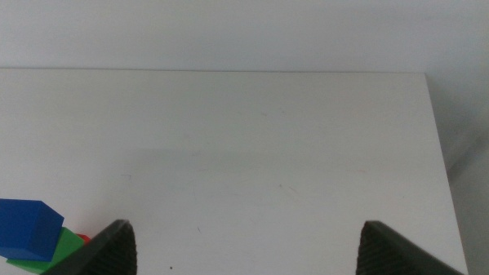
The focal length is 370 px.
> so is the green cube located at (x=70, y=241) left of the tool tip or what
yes
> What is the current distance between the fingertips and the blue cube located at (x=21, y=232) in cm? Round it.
It's 34 cm.
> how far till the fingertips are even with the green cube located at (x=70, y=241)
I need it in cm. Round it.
Approx. 26 cm.
